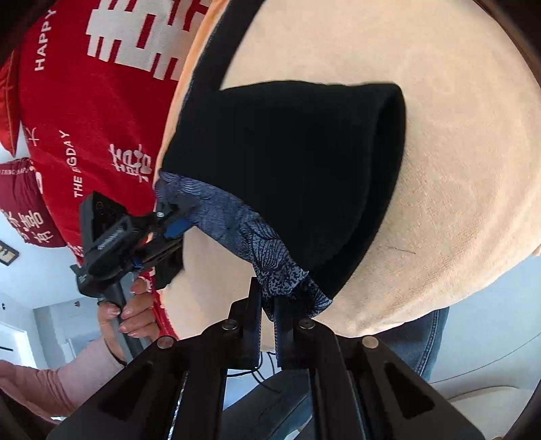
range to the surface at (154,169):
0.467 metres
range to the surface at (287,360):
0.064 metres
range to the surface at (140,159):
0.425 metres
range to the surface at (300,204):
0.125 metres
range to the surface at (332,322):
0.166 metres
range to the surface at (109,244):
0.124 metres
